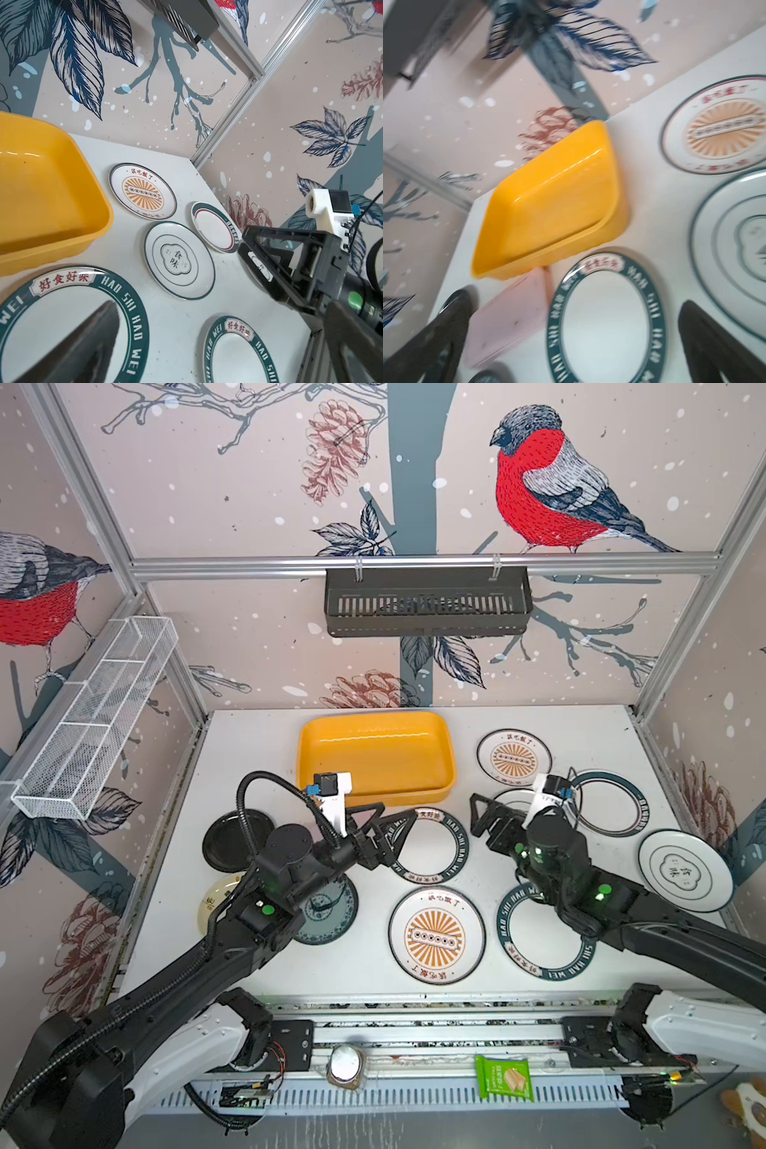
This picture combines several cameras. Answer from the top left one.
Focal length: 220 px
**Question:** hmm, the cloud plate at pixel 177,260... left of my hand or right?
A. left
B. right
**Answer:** A

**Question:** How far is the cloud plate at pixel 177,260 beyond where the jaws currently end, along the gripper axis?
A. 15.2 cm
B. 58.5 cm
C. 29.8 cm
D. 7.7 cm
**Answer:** C

